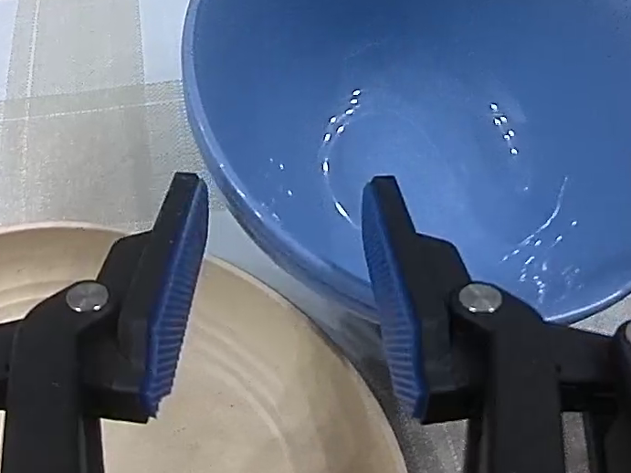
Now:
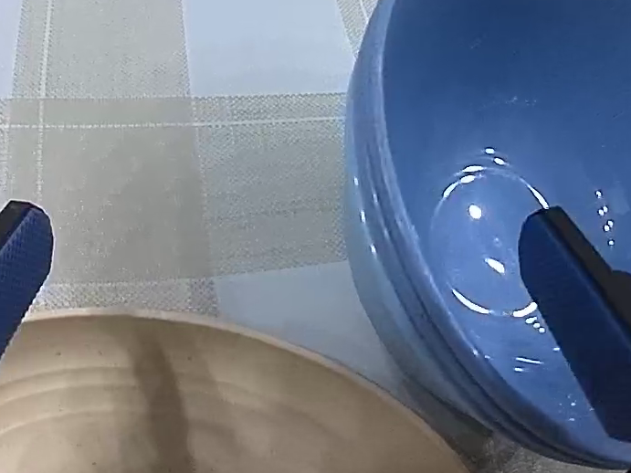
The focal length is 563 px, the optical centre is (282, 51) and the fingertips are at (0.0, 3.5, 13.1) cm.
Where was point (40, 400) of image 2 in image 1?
[7, 309]
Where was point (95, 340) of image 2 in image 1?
[46, 255]
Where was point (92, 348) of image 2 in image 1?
[45, 263]
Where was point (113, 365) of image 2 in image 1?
[62, 279]
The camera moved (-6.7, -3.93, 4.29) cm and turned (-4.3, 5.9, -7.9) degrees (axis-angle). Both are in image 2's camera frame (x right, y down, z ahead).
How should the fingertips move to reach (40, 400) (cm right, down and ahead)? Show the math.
In image 1: (7, 309)
Lens distortion: too large to triangulate
Depth ≈ 14.8 cm
Right of the camera ≈ -8.1 cm
Down from the camera ≈ 11.6 cm
Offset = (right, down, depth) - fingertips = (-8.1, 11.6, 14.8) - (0.0, 3.5, 13.1) = (-8.1, 8.1, 1.7) cm
If I closed now, would that point be between the fingertips? no
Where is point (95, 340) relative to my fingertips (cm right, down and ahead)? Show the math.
In image 1: (46, 255)
Lens distortion: too large to triangulate
Depth ≈ 16.1 cm
Right of the camera ≈ -6.2 cm
Down from the camera ≈ 9.6 cm
Offset = (right, down, depth) - fingertips = (-6.2, 9.6, 16.1) - (0.0, 3.5, 13.1) = (-6.2, 6.1, 3.0) cm
If I closed now, would that point be between the fingertips? no
